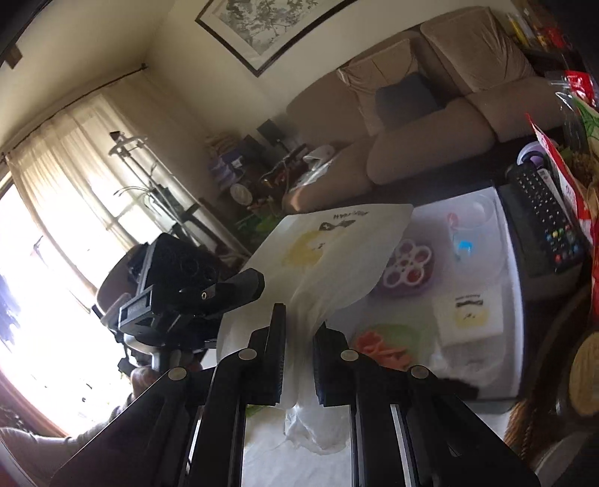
The beige sofa located at (x=431, y=123) from point (x=184, y=143), distance, in centimeters?
Answer:
Roughly 209.9 centimetres.
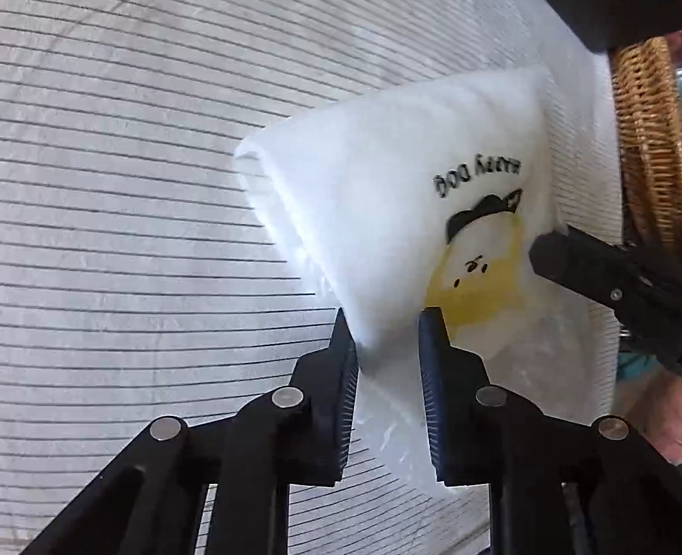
The wicker basket located at (x=649, y=149) from the striped tablecloth located at (x=65, y=136), distance, in centimeters?
Answer:
Roughly 38.7 centimetres.
